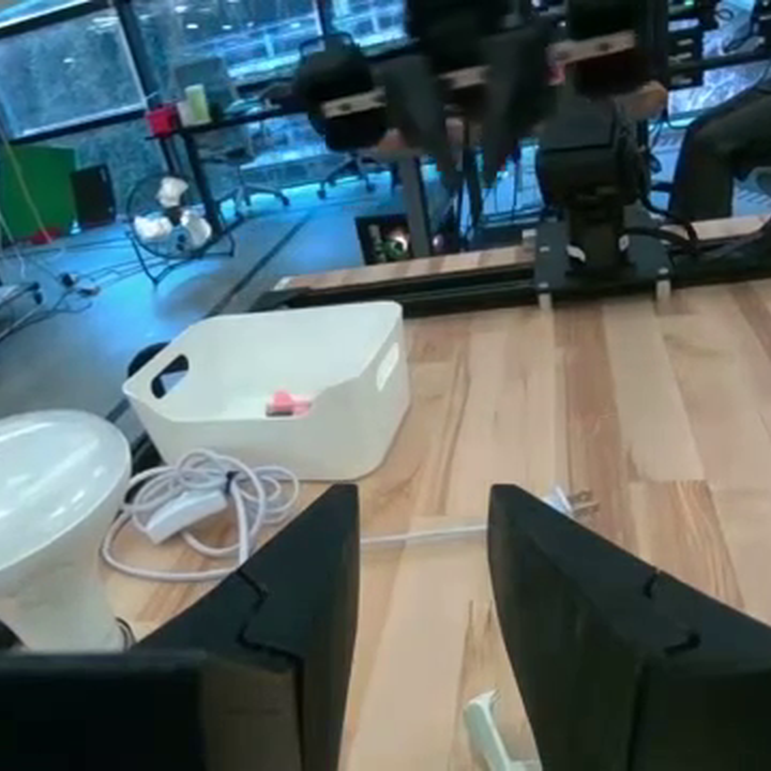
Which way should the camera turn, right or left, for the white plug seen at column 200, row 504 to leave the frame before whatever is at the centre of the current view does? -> right
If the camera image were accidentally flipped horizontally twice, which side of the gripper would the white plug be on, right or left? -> left
